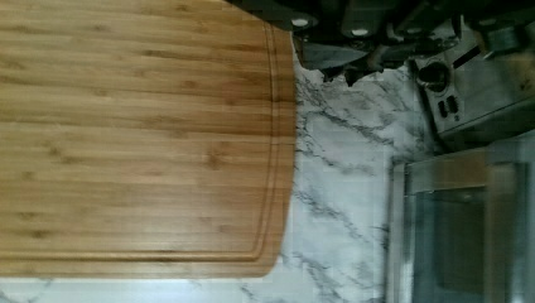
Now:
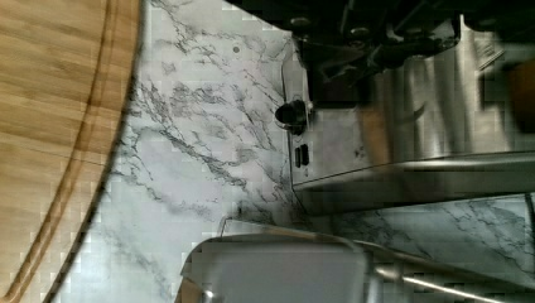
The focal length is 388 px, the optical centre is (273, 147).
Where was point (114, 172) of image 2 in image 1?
[296, 150]
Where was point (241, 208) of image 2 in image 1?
[394, 162]
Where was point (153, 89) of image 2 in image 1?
[307, 81]
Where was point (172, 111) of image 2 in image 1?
[324, 95]
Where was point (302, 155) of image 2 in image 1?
[448, 106]
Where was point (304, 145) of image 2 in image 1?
[450, 97]
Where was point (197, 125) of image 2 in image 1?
[345, 103]
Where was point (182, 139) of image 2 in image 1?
[337, 116]
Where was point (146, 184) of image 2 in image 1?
[321, 155]
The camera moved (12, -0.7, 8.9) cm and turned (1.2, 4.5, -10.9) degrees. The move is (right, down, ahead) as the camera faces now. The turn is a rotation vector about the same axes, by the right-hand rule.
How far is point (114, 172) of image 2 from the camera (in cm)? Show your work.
Same point in image 1: (296, 150)
Lens distortion: small
Without the rotation = (296, 150) rotated by (-1.2, -4.5, 10.9) degrees = (264, 159)
Disparity in x = 264 - 114 = 150 px
Pixels from centre = 264 - 273 = -9 px
Depth = (focal length * move right - pixels from centre * move ahead) / disparity = (388 * 12 - (-9) * 8.9) / 150 = (4656 - (-80.1)) / 150 = 4736.1 / 150 = 31.6 cm
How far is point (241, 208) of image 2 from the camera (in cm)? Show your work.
Same point in image 1: (394, 162)
Lens distortion: small
Without the rotation = (394, 162) rotated by (-1.2, -4.5, 10.9) degrees = (356, 189)
Disparity in x = 356 - 241 = 115 px
Pixels from centre = 356 - 273 = 83 px
Depth = (focal length * move right - pixels from centre * move ahead) / disparity = (388 * 12 - 83 * 8.9) / 115 = (4656 - 738.7) / 115 = 3917.3 / 115 = 34.1 cm
